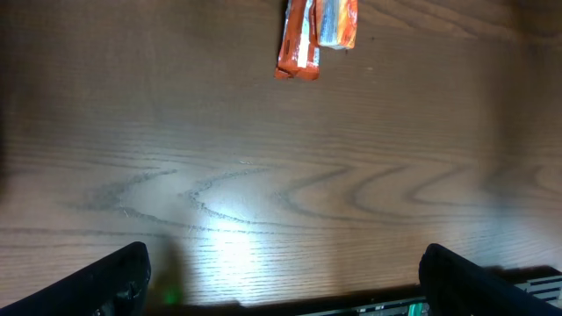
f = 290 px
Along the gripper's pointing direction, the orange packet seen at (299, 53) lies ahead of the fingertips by 25 cm.
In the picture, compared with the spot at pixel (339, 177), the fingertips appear lower.
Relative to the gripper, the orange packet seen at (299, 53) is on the right.
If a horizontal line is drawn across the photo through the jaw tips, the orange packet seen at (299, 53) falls above it.
